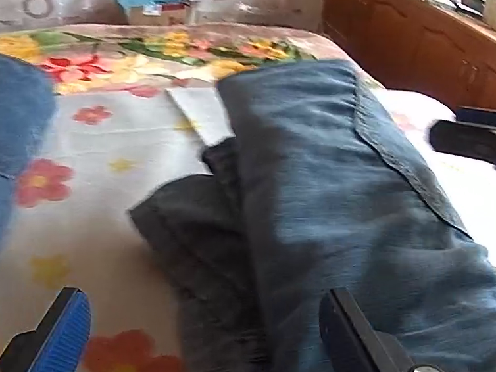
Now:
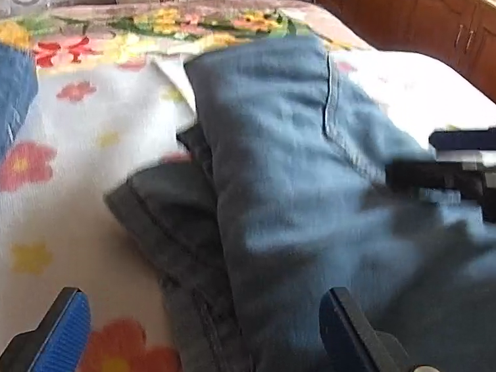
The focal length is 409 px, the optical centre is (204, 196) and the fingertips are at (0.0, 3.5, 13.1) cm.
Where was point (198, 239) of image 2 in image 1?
[214, 254]
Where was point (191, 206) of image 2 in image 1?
[208, 223]
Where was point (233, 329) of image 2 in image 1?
[237, 337]
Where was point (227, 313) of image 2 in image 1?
[234, 322]
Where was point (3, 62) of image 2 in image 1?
[26, 82]
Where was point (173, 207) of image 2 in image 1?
[191, 224]
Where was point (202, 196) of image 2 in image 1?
[220, 214]
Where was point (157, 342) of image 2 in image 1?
[164, 351]
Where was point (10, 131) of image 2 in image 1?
[29, 149]
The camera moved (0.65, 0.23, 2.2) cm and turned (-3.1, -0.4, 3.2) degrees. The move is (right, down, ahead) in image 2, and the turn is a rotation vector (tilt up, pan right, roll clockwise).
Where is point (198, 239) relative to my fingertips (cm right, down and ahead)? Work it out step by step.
Match in image 1: (214, 254)
Lens distortion: too large to triangulate
Depth ≈ 19.5 cm
Right of the camera = (x − centre x) × depth / focal length = (198 − 204) × 19.5 / 409 = -0.3 cm
Down from the camera = (y − centre y) × depth / focal length = (239 − 196) × 19.5 / 409 = 2.1 cm
Offset = (right, down, depth) − fingertips = (-0.3, 2.1, 19.5) − (0.0, 3.5, 13.1) = (-0.3, -1.4, 6.4) cm
Would the fingertips close on that exact spot? no
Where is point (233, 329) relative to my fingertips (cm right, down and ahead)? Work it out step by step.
Match in image 1: (237, 337)
Lens distortion: too large to triangulate
Depth ≈ 17.1 cm
Right of the camera ≈ 1.3 cm
Down from the camera ≈ 5.8 cm
Offset = (right, down, depth) − fingertips = (1.3, 5.8, 17.1) − (0.0, 3.5, 13.1) = (1.3, 2.3, 4.0) cm
Would the fingertips close on that exact spot? no
